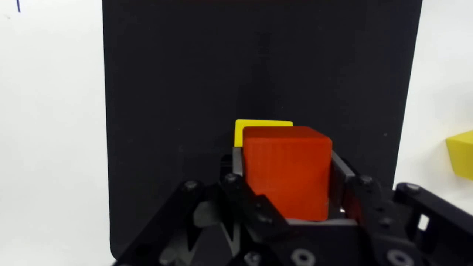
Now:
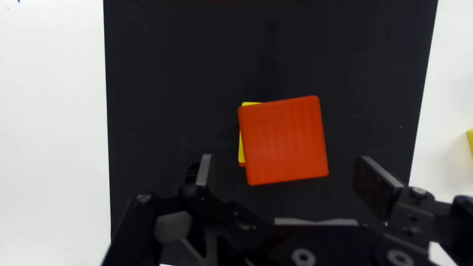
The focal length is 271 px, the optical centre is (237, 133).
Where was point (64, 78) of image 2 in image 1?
[64, 87]
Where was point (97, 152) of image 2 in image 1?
[96, 158]
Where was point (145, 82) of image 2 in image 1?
[143, 91]
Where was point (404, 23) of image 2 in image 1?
[388, 37]
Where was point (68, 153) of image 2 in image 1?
[68, 159]
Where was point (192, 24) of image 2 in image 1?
[189, 36]
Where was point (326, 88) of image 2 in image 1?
[315, 98]
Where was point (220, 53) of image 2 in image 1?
[216, 63]
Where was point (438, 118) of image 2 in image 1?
[420, 126]
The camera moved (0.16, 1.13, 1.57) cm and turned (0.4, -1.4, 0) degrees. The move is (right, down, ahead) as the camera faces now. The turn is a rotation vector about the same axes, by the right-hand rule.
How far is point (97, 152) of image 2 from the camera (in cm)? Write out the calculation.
Same point in image 1: (96, 158)
Lens distortion: small
Without the rotation = (96, 158) rotated by (-0.4, 1.4, 0) degrees = (104, 160)
Shift in y = 160 - 152 = 8 px, too small to triangulate
Depth ≈ 34.3 cm
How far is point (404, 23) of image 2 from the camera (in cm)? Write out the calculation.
Same point in image 1: (388, 37)
Lens distortion: small
Without the rotation = (388, 37) rotated by (-0.4, 1.4, 0) degrees = (396, 38)
Shift in y = 38 - 23 = 15 px
Pixels from centre = 38 - 133 = -95 px
Depth = (focal length * move down - pixels from centre * move ahead) / shift = (271 * 1.13 - (-95) * 1.57) / 15 = (306.23 - (-149.15)) / 15 = 455.38 / 15 = 30.4 cm
